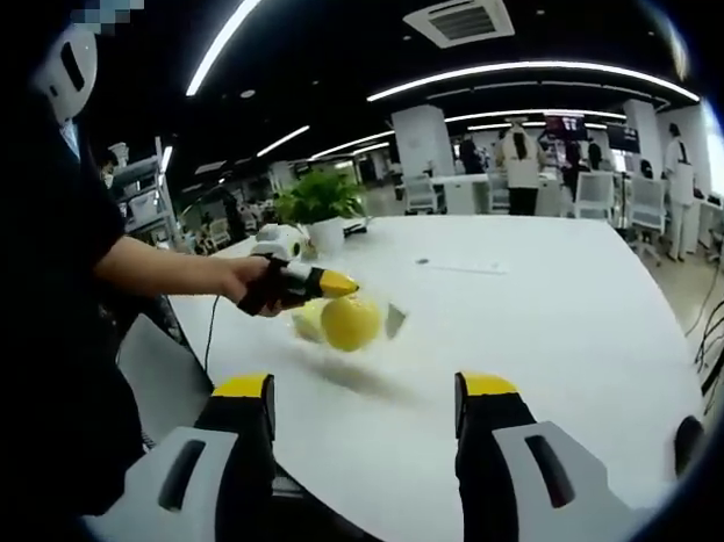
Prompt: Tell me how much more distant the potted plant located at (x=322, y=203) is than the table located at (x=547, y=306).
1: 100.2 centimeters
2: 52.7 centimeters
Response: 2

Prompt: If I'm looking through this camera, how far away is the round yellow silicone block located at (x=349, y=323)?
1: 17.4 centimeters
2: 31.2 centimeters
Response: 2

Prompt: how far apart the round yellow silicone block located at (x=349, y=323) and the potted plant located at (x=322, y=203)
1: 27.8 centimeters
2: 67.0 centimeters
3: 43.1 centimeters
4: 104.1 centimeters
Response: 2

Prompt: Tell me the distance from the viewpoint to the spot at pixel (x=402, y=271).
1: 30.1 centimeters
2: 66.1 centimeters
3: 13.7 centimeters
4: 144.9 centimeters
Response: 2

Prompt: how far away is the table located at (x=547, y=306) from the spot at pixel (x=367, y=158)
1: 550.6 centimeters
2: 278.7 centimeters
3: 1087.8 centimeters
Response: 1

